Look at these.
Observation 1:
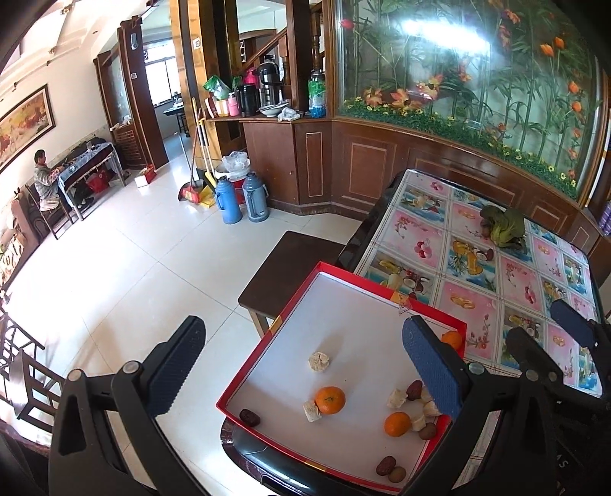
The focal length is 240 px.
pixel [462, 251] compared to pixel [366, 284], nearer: pixel [366, 284]
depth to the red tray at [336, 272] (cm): 36.6
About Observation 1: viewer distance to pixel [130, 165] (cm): 298.6
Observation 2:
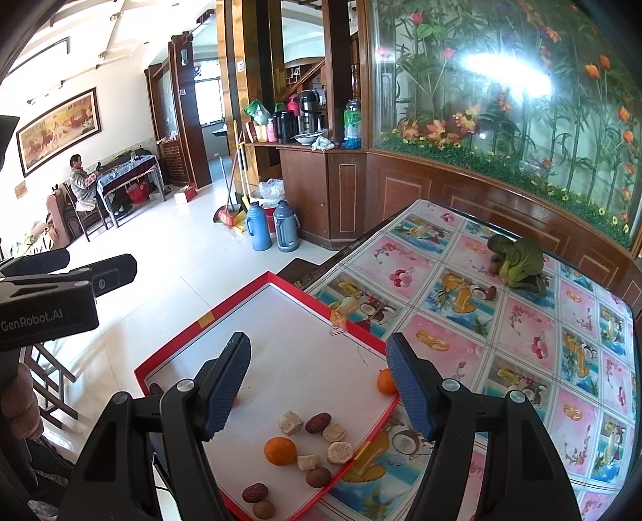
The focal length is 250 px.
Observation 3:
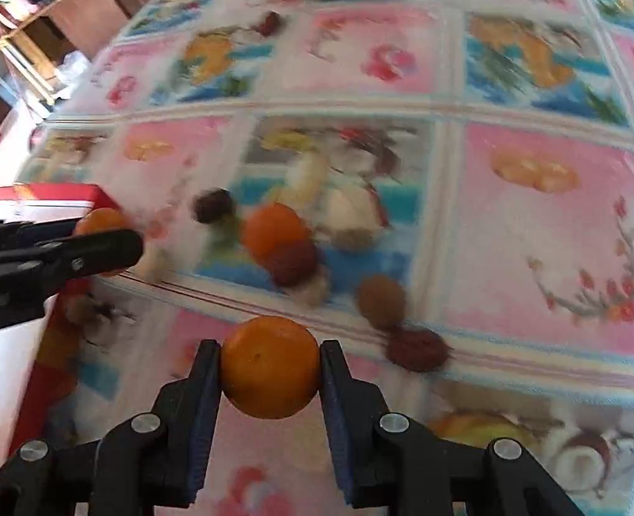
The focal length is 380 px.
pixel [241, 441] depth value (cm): 17.1
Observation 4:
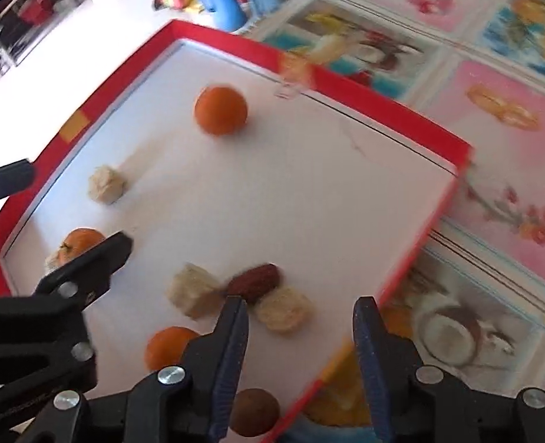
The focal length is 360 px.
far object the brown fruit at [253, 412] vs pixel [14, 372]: brown fruit at [253, 412]
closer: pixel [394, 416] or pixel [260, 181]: pixel [394, 416]
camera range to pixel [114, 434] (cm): 6.7
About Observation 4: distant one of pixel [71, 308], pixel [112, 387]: pixel [112, 387]
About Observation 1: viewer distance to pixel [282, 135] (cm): 134.5
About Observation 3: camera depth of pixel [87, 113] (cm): 35.3
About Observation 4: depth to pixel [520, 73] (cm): 20.3
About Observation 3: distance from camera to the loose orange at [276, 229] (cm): 18.5
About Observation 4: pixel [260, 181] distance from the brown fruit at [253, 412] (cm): 12.9
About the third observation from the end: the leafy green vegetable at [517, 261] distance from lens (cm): 35.5
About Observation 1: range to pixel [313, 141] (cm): 137.1
